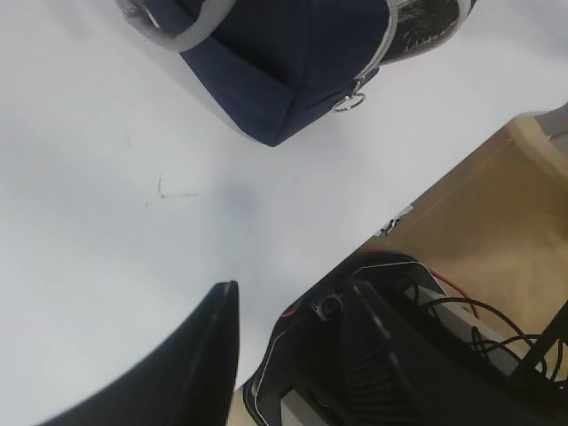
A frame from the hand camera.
> Looking at this photo, what's the depth of the bag at (285, 62)? Answer in a sentence.
The z-distance from the camera to the bag at (285, 62) is 261 millimeters.
> What's the range from the camera to the spot at (189, 14)? Answer in a sentence.
From the lens, the spot at (189, 14) is about 279 millimeters away.
> Give me the range from the camera to the spot at (210, 122). Answer in a sentence.
The camera's distance to the spot at (210, 122) comes out to 406 millimeters.
> The spot at (358, 115) is how far from the camera? Answer in a sentence.
The camera sees the spot at (358, 115) at a depth of 430 millimeters.
> Find the depth of the spot at (178, 147). Answer in a sentence.
Measured from the camera, the spot at (178, 147) is 399 millimeters away.
> Measure the spot at (358, 115) to the spot at (325, 207), straight line. Answer in a sentence.
The straight-line distance between the spot at (358, 115) and the spot at (325, 207) is 97 millimeters.
